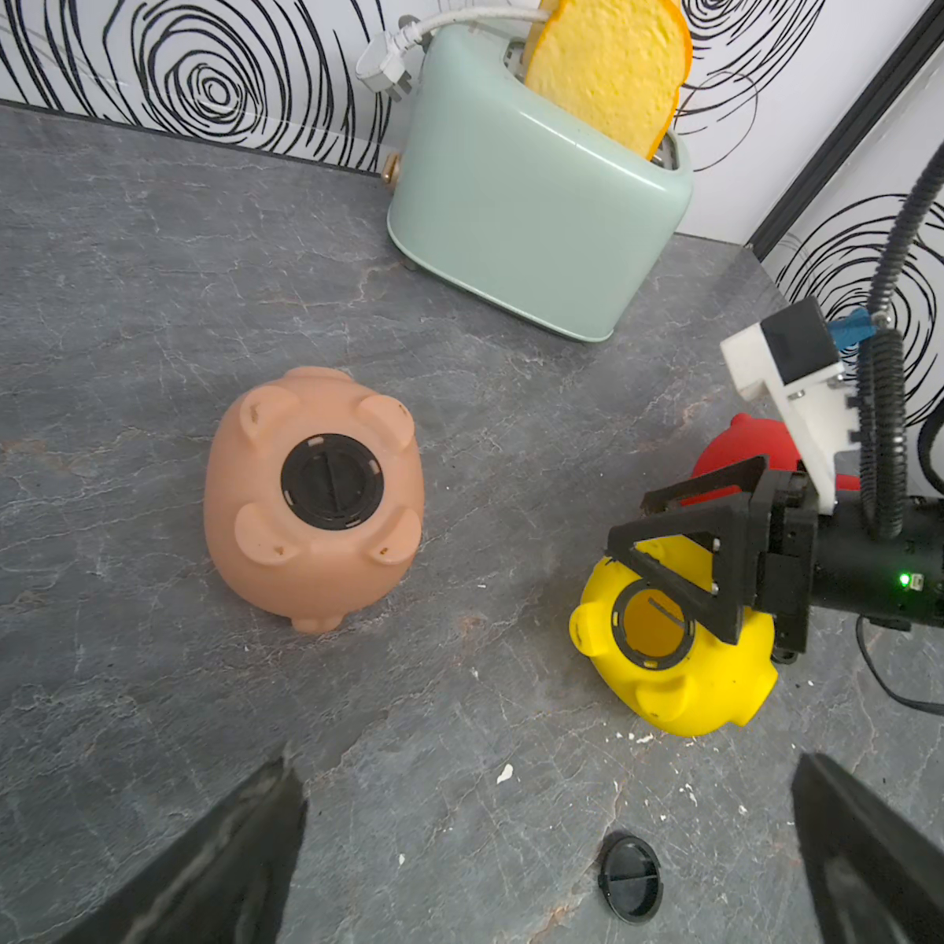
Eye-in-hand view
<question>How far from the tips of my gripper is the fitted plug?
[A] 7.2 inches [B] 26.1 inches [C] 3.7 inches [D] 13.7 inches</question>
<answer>A</answer>
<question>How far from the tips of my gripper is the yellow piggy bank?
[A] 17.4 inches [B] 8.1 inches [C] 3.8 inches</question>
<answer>B</answer>
